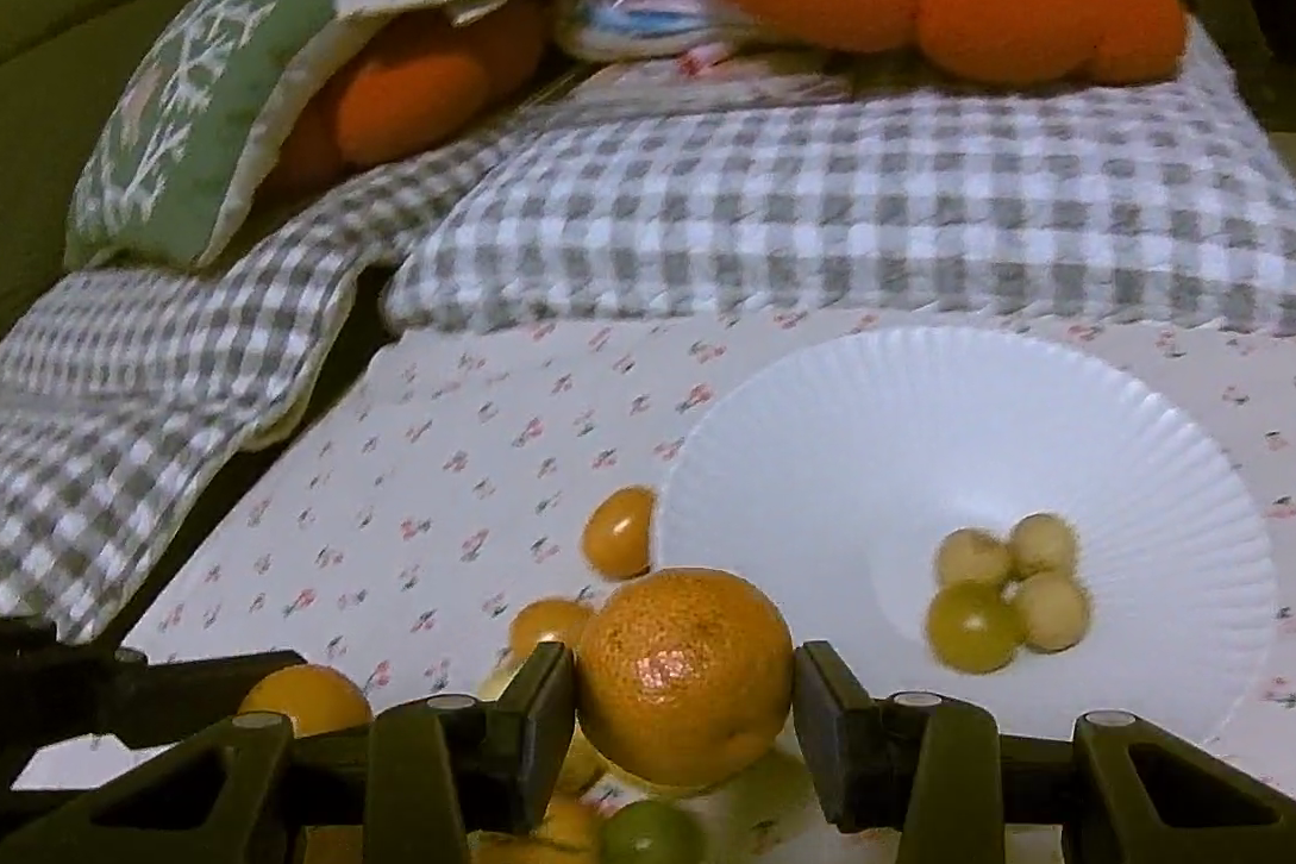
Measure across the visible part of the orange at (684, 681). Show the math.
Real span ≈ 3.6 cm
Endpoints: (684, 569), (684, 787)
Apparent span = 787 - 569 = 218 px
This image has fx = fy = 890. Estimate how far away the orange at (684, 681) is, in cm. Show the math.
Depth = focal length * real span / apparent span = 890 * 3.6 / 218 = 14.7 cm
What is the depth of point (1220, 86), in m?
0.52
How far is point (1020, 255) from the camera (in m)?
0.41
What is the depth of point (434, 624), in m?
0.36
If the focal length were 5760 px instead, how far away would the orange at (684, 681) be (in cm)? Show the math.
Depth = focal length * real span / apparent span = 5760 * 3.6 / 218 = 95.1 cm
